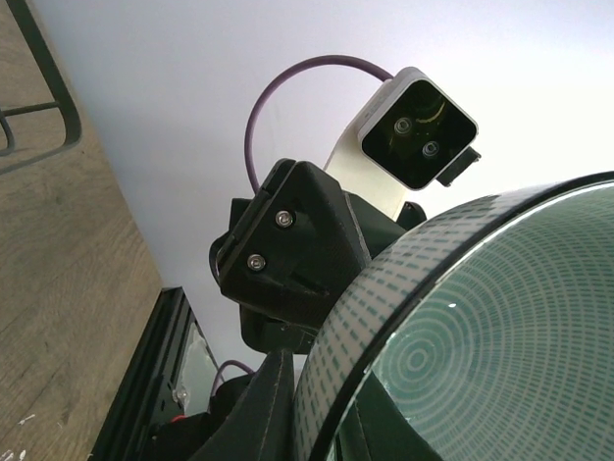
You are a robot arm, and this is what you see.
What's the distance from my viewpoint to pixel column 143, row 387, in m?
0.446 m

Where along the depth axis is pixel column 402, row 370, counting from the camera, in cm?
12.1 cm

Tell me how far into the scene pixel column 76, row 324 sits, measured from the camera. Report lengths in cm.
36.7 cm

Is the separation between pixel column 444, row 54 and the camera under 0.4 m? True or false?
false

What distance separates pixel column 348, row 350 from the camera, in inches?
2.6 in

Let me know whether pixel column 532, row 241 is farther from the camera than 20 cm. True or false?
false

